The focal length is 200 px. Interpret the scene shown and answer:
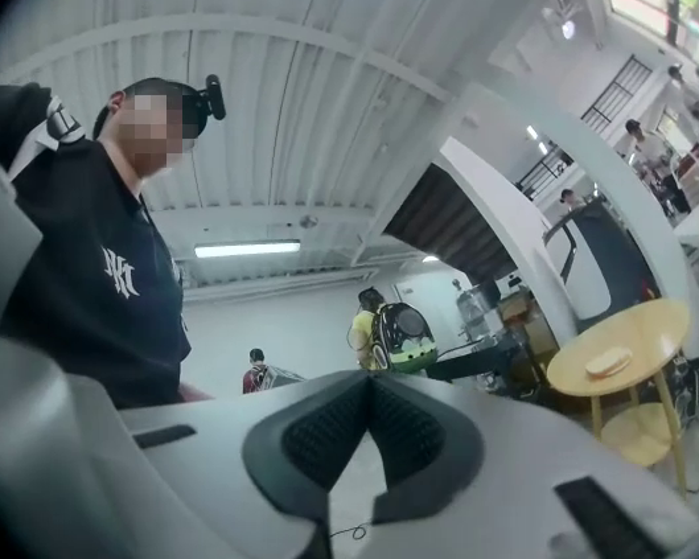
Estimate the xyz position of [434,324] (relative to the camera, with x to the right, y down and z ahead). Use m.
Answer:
(1.832, 1.000, 4.083)

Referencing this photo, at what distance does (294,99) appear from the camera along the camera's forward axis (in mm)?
1193

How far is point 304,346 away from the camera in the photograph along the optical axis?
3244mm

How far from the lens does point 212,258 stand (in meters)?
2.50

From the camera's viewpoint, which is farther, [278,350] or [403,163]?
[278,350]

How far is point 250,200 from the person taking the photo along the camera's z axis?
1.93 meters

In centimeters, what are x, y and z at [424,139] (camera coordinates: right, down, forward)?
(70.9, -136.0, 159.5)

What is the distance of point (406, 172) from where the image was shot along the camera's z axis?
191.5 centimetres

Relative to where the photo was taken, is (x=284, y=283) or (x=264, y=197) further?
(x=284, y=283)

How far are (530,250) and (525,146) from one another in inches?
272.27

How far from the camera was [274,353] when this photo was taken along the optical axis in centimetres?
306.5

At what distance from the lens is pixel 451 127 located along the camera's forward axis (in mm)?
1470

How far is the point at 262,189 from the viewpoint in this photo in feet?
6.13

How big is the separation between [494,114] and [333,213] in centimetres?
606.4

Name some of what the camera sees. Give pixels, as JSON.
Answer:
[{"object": "table", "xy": [645, 333]}, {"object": "bread", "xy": [607, 360]}]

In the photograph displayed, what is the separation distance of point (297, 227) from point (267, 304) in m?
1.57

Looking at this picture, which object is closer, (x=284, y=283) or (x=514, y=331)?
(x=514, y=331)

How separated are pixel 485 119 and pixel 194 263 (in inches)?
302.68
